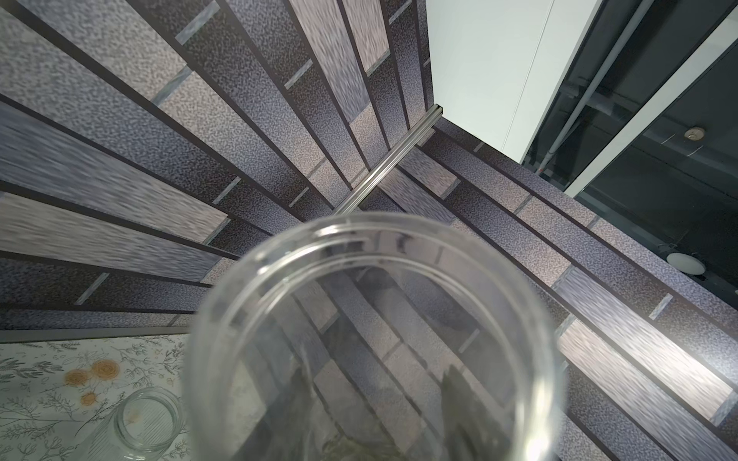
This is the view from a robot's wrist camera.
which farther the spot at pixel x=98, y=366 or the open jar at x=146, y=422 = the spot at pixel x=98, y=366
the spot at pixel x=568, y=241 compared to the spot at pixel x=328, y=66, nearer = the spot at pixel x=328, y=66
the spot at pixel x=110, y=399 camera distance = 16.7 in
real distance the open jar at x=146, y=422 to the spot at pixel x=647, y=31 = 104.9 in
the spot at pixel x=375, y=131 depth from viewpoint = 29.6 in
the spot at pixel x=613, y=402 depth from viewpoint = 21.8 in
distance camera to the spot at pixel x=647, y=31 = 61.3 in
range the spot at pixel x=328, y=66 to the spot at pixel x=110, y=399 = 26.5 in
